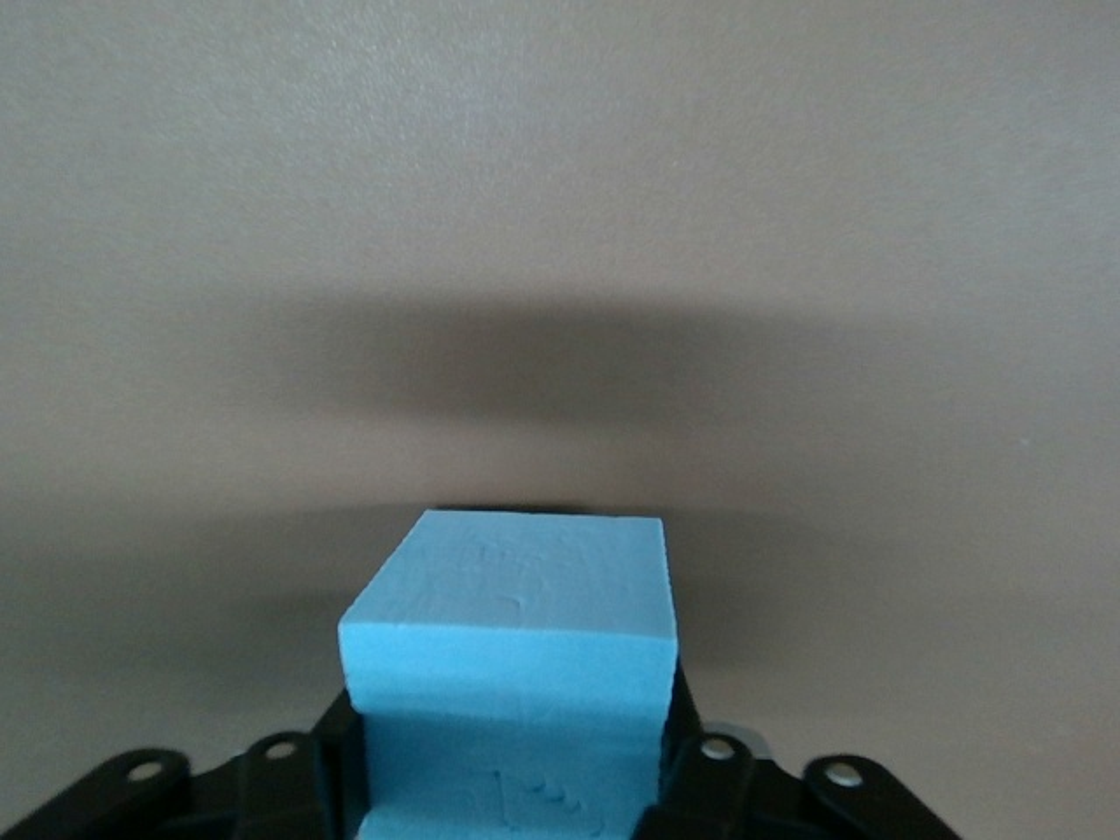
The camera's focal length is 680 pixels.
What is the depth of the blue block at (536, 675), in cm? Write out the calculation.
Physical size ≈ 6.1 cm
Opposite edges: (345, 675), (672, 675)
Apparent size = 672 − 345 = 327 px
Distance from the camera = focal length × physical size / apparent size = 680 × 6.1 / 327 = 12.7 cm
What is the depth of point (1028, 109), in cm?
15.9
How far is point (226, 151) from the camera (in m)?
0.153
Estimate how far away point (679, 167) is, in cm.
15.8
